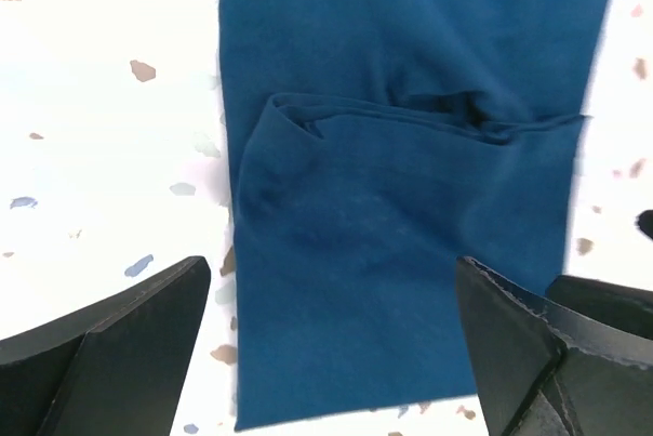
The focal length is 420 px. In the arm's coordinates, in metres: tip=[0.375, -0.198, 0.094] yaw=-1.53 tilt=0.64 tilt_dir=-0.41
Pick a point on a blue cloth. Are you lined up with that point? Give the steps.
Blue cloth: at (404, 69)
Going straight down, the gripper lands at: (292, 208)
Gap right in the picture ≈ 0.057 m
Gap up in the picture ≈ 0.067 m
Picture right, in the arm's axes = (cos(yaw), sin(yaw)) = (cos(-1.53), sin(-1.53)) = (0.041, -0.999)
Picture up, in the arm's axes = (-sin(yaw), cos(yaw)) = (0.999, 0.041)
Move = gap right * picture right + gap up * picture up = 0.057 * (0.041, -0.999) + 0.067 * (0.999, 0.041) = (0.069, -0.054) m
New position = tip + move = (0.375, -0.198) + (0.069, -0.054) = (0.444, -0.252) m
Length of the move = sqrt(0.069^2 + (-0.054)^2) = 0.088 m
Lined up (within 0.02 m)? 0.088 >= 0.02, so no
